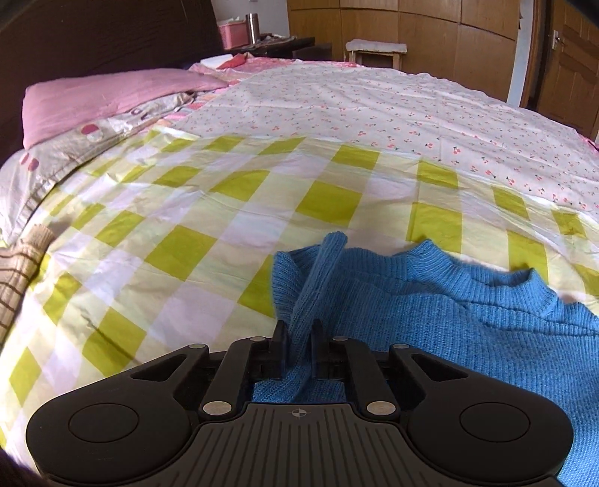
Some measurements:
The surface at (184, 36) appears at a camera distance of 85.1 centimeters.
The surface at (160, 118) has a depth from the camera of 58.9 centimeters.
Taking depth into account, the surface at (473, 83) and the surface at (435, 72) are 28.2 centimeters apart.
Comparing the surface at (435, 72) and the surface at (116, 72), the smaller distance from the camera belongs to the surface at (116, 72).
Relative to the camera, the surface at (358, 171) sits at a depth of 33.2 centimeters.
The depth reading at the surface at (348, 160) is 35.0 centimeters.
